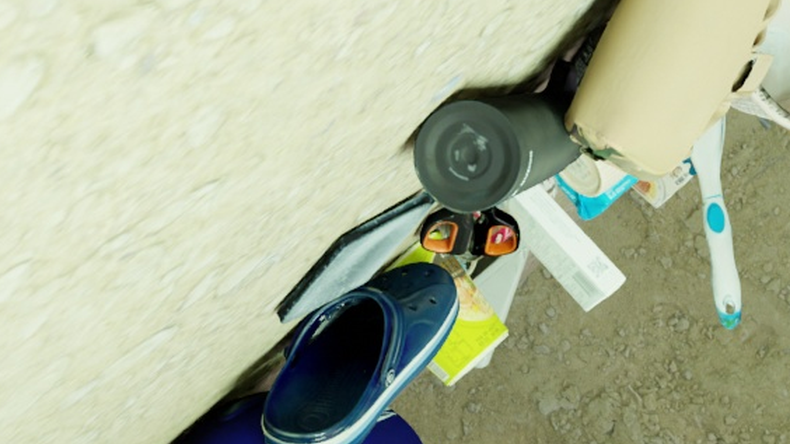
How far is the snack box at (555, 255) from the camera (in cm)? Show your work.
Edges: (516, 196), (608, 298)
Physical size across the view: about 12.2 cm
Size in pixels = sqrt((608 - 516)^2 + (298 - 196)^2) = 137 px
Focal length: about 1290 px
Distance from the camera = focal length * physical size / size in pixels = 1290 * 12.2 / 137 = 114.9 cm
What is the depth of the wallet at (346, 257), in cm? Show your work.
Edges: (276, 311), (434, 205)
Physical size across the view: about 14.1 cm
Size in pixels = sqrt((434 - 276)^2 + (311 - 205)^2) = 190 px
Distance from the camera = focal length * physical size / size in pixels = 1290 * 14.1 / 190 = 95.7 cm
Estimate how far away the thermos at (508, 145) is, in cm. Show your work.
Edges: (412, 152), (581, 152)
Physical size across the view: about 11.5 cm
Size in pixels = 581 - 412 = 169 px
Distance from the camera = focal length * physical size / size in pixels = 1290 * 11.5 / 169 = 87.8 cm
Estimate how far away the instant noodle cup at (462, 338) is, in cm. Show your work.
Edges: (402, 255), (478, 367)
Physical size across the view: about 13.1 cm
Size in pixels = sqrt((478 - 402)^2 + (367 - 255)^2) = 135 px
Distance from the camera = focal length * physical size / size in pixels = 1290 * 13.1 / 135 = 125.2 cm
